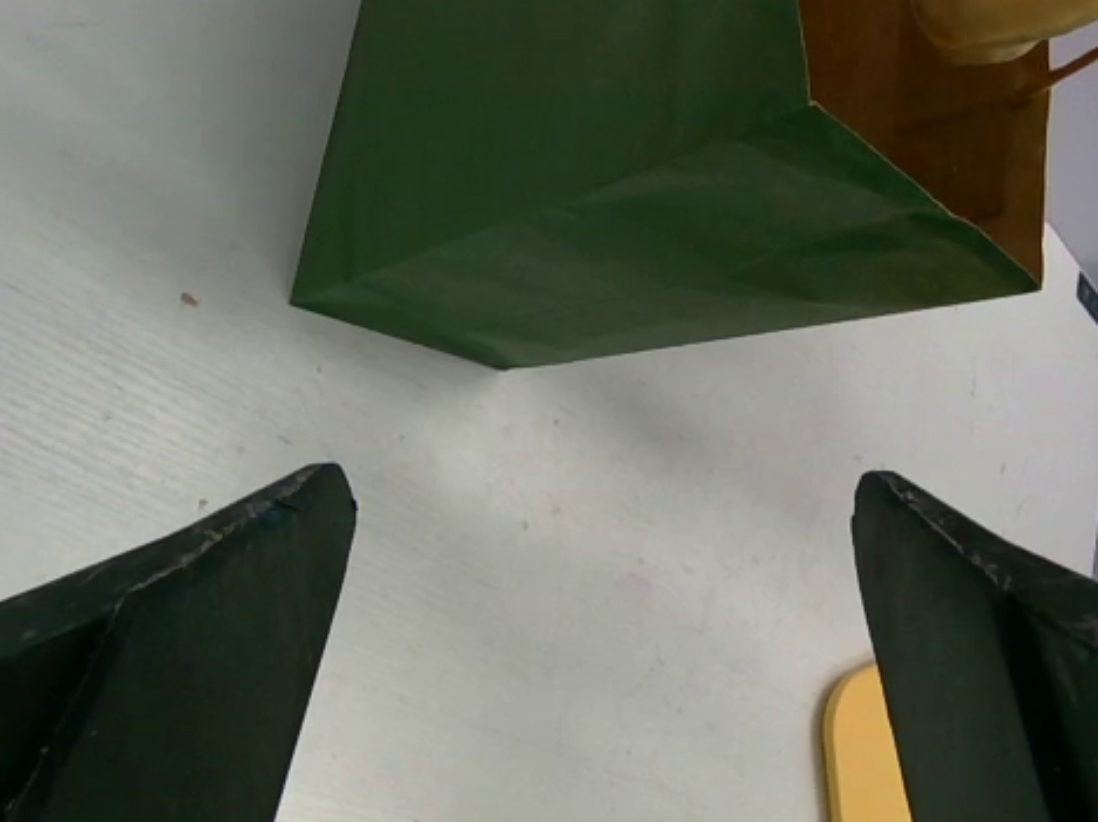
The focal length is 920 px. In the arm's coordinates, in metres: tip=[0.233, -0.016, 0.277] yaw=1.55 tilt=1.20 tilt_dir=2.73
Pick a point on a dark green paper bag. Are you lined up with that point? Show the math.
Dark green paper bag: pixel (614, 141)
Going straight down, the gripper lands at: (123, 513)
Error right in the picture ≈ 0.050 m
Error up in the picture ≈ 0.092 m
Picture right, in the arm's axes = (cos(yaw), sin(yaw)) = (cos(1.55), sin(1.55)) = (0.021, 1.000)
Picture up, in the arm's axes = (-sin(yaw), cos(yaw)) = (-1.000, 0.021)
Move = error right × picture right + error up × picture up = 0.050 × (0.021, 1.000) + 0.092 × (-1.000, 0.021) = (-0.091, 0.052) m
Goal = tip + move = (0.233, -0.016) + (-0.091, 0.052) = (0.142, 0.036) m
Distance to move = √((-0.091)² + 0.052²) = 0.105 m
Lined up (within 0.02 m)? 0.105 ≥ 0.02, so no
